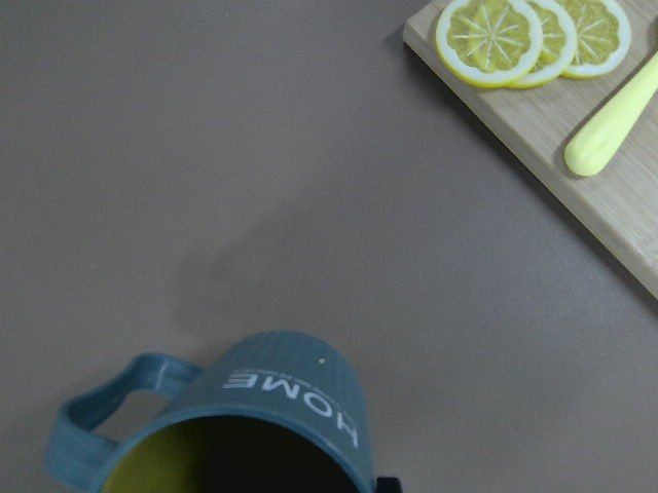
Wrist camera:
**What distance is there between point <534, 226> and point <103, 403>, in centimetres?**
about 23.1 centimetres

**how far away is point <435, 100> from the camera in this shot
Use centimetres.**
about 28.4 centimetres

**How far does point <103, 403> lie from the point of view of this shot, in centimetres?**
about 17.2 centimetres

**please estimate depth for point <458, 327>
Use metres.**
about 0.260 metres

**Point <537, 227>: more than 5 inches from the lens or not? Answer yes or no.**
yes

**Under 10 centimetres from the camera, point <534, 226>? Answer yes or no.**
no

